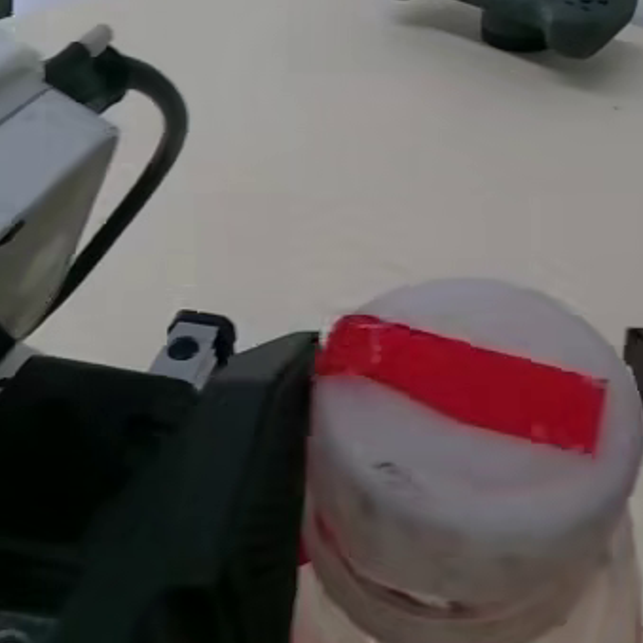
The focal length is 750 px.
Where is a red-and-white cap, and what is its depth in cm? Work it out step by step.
Position in the image: (458, 401)
Opposite edges: (311, 461), (635, 476)
Size in the image = √((635 − 311)² + (476 − 461)²) = 324 px
True size ≈ 3.7 cm
Depth = focal length × true size ÷ size in the image = 750 × 3.7 ÷ 324 = 8.6 cm
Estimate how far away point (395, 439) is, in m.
0.084
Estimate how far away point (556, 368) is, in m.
0.090
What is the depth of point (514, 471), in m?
0.081
